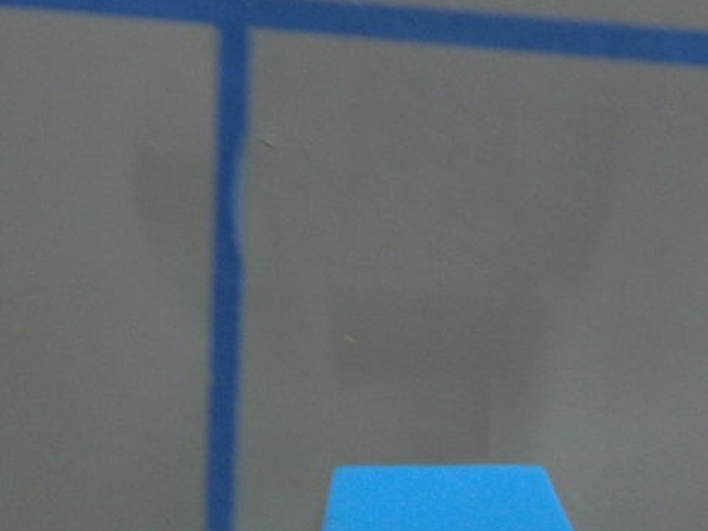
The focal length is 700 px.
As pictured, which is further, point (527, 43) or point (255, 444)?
point (255, 444)

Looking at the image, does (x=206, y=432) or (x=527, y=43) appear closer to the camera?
(x=527, y=43)

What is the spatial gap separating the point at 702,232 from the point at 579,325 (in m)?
0.050

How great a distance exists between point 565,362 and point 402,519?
0.110 m

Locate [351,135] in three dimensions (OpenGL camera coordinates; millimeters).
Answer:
(-1, 43, -228)

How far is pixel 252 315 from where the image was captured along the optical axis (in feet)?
0.787

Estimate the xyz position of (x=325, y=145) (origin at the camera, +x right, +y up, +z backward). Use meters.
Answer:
(-0.009, 0.039, -0.229)

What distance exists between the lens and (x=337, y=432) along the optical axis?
9.61 inches

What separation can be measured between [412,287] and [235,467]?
0.088m

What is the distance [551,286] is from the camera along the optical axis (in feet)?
0.757

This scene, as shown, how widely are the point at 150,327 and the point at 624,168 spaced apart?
166 millimetres

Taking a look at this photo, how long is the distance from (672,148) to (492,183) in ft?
0.192

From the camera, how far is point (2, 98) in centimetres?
23.5

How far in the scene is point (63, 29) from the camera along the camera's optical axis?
0.230 meters

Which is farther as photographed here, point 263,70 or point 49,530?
point 49,530

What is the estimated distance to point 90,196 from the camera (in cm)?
23.8

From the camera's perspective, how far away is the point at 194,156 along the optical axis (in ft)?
0.765

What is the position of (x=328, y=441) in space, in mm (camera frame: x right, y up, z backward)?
(-8, -60, -245)

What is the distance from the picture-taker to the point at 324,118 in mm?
228

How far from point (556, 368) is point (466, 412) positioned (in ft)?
0.110

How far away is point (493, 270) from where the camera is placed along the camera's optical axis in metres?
0.231
